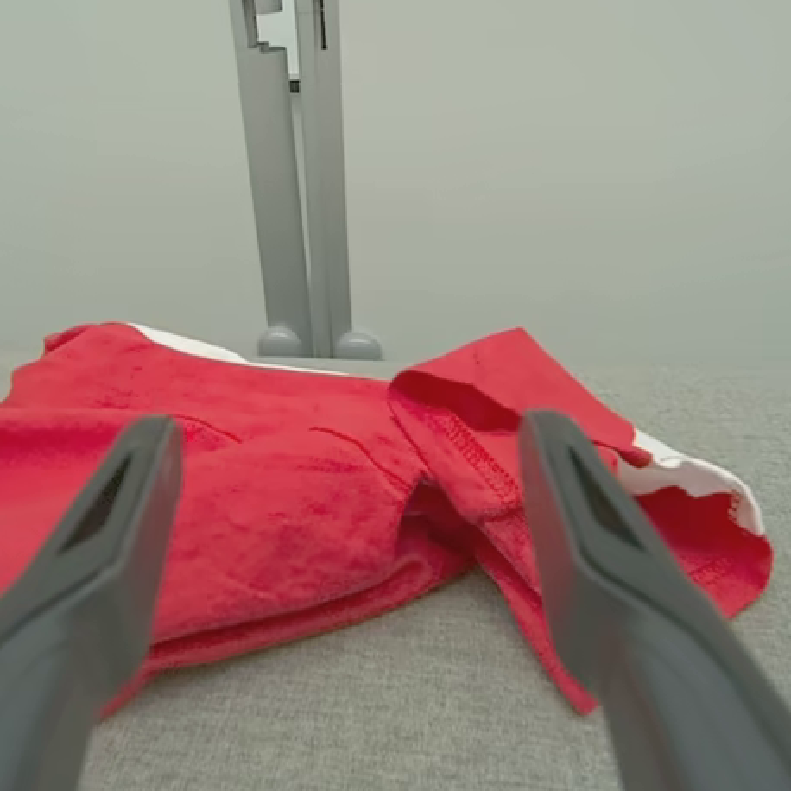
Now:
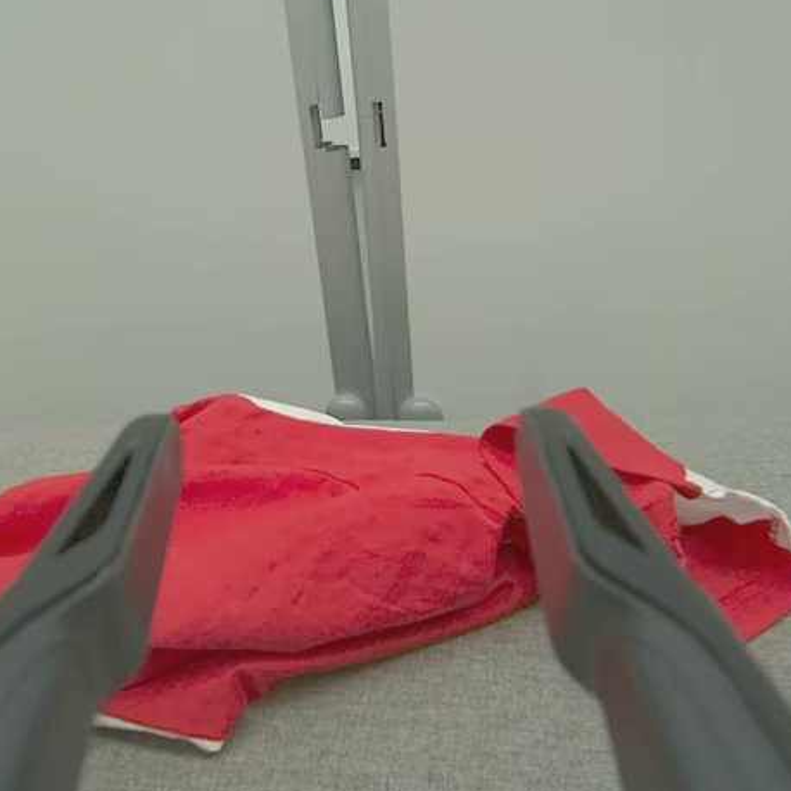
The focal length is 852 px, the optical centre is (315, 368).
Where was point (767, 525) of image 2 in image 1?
[727, 501]
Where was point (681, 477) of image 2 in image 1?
[629, 440]
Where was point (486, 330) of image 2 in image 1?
[430, 262]
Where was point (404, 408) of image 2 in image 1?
[342, 344]
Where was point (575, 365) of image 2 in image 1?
[524, 303]
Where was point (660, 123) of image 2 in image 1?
[630, 36]
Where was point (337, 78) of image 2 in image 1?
out of view
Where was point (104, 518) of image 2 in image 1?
on the gripper
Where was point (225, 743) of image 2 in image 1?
hidden
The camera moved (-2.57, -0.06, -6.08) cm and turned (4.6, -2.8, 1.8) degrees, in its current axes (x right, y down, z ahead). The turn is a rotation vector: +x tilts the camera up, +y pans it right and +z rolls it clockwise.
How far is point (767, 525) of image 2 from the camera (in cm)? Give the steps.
Same point in image 1: (727, 501)
Lens distortion: small
Without the rotation = (727, 501) rotated by (-4.6, 2.8, -1.8) degrees = (792, 562)
Parallax in y = 562 - 525 = 37 px
Pixels from centre = 562 - 368 = 194 px
Depth = (focal length · move down - pixels from centre · move ahead) / parallax = (852 · (-0.06) - 194 · (-6.08)) / 37 = (-51.12 - (-1179.52)) / 37 = 1128.4 / 37 = 30.5 cm
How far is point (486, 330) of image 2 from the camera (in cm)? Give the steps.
Same point in image 1: (430, 262)
Lens distortion: small
Without the rotation = (430, 262) rotated by (-4.6, 2.8, -1.8) degrees = (469, 326)
Parallax in x = 469 - 486 = -17 px
Pixels from centre = 469 - 315 = 154 px
Depth = (focal length · move right - pixels from centre · move ahead) / parallax = (852 · (-2.57) - 154 · (-6.08)) / (-17) = (-2189.64 - (-936.32)) / (-17) = -1253.32 / (-17) = 73.7 cm
